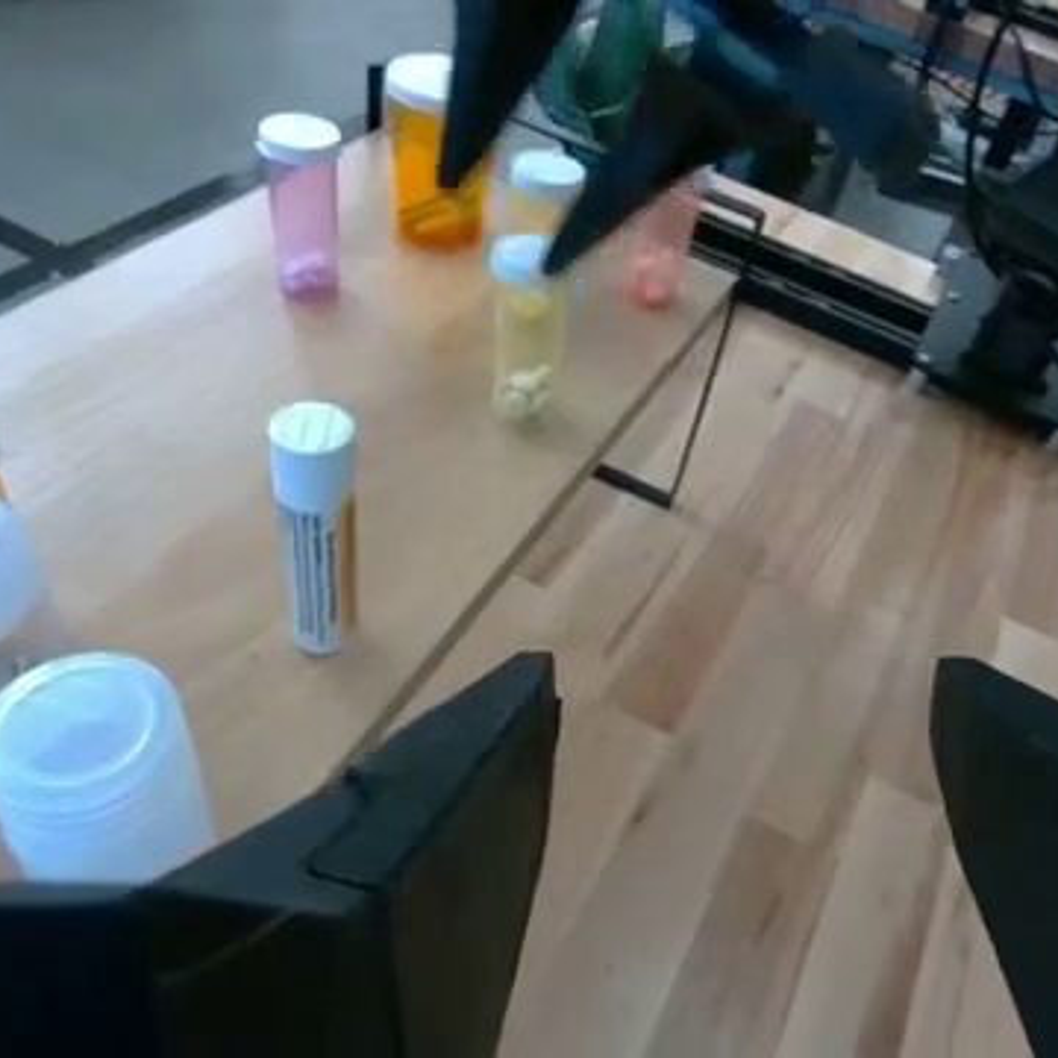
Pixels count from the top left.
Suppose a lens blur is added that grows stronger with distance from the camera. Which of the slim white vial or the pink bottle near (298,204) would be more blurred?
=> the pink bottle
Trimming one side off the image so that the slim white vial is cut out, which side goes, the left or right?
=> left
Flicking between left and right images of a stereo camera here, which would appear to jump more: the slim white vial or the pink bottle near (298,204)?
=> the slim white vial
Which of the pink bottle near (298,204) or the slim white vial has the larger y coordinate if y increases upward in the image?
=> the pink bottle
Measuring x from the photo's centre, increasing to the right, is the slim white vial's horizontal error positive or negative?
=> negative
